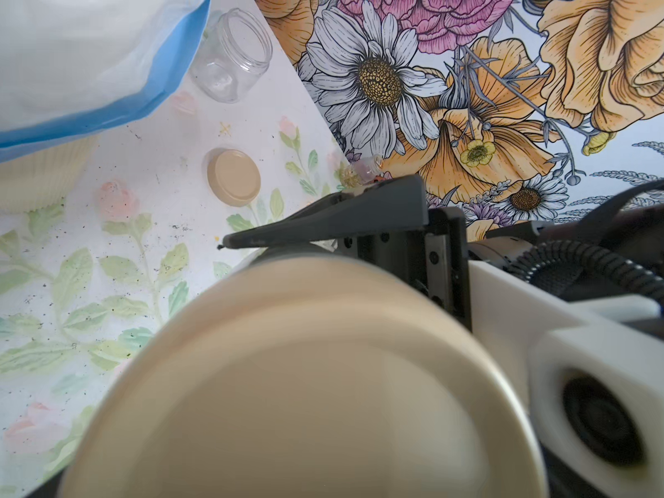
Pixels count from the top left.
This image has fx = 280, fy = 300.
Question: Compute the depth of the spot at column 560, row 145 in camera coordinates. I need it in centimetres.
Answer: 54.3 centimetres

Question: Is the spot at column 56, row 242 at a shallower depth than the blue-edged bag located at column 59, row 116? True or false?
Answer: False

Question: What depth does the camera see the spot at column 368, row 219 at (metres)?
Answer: 0.113 metres

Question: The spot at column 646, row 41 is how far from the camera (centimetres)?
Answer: 42.3 centimetres

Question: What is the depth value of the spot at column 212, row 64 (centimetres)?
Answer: 44.3 centimetres

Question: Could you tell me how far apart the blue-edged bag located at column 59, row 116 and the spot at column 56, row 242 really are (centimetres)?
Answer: 23.2 centimetres

